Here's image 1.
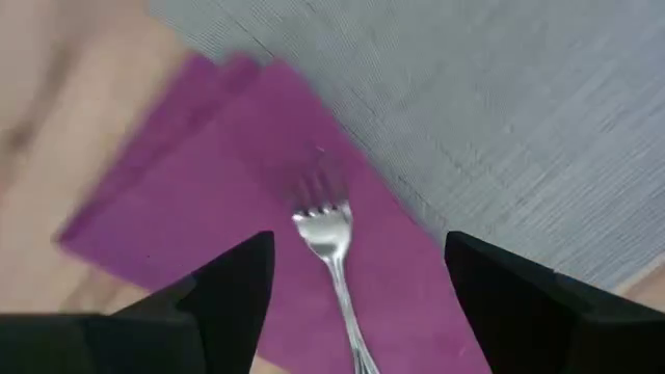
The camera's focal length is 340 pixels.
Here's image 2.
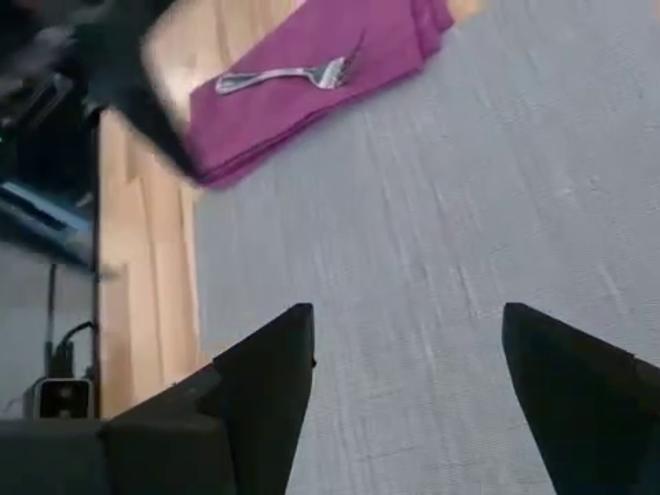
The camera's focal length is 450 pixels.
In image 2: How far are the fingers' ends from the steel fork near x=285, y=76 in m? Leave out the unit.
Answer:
0.311
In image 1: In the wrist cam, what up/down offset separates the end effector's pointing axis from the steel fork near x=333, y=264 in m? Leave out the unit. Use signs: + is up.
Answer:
-0.043
